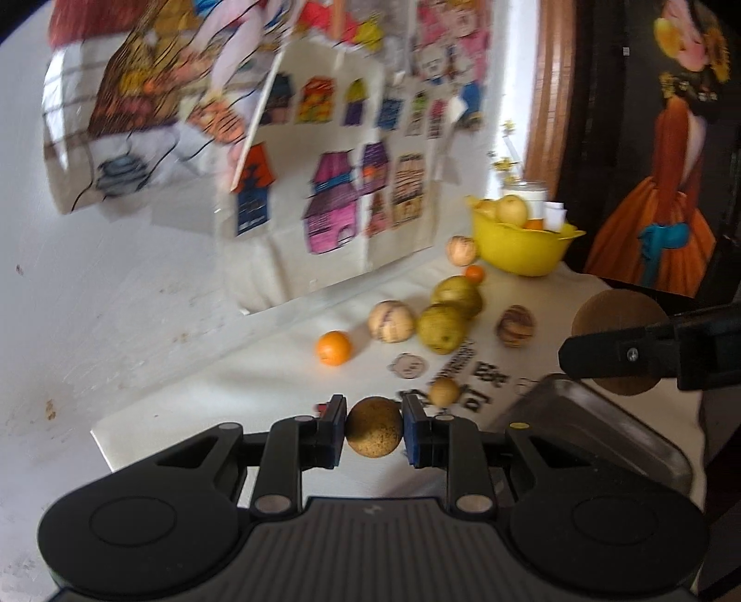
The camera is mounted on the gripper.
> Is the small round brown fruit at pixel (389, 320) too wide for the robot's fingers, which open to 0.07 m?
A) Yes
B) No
B)
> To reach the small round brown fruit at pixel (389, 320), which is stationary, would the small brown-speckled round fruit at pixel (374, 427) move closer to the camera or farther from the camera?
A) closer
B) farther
B)
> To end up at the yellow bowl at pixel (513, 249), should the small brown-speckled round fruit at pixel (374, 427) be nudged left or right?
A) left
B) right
B)
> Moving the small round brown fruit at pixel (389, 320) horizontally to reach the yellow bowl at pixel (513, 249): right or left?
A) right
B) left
A)
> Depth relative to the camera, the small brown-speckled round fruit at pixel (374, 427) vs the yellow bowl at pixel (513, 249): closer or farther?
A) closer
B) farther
A)
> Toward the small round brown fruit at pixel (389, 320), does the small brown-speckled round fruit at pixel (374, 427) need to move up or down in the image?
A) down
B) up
B)
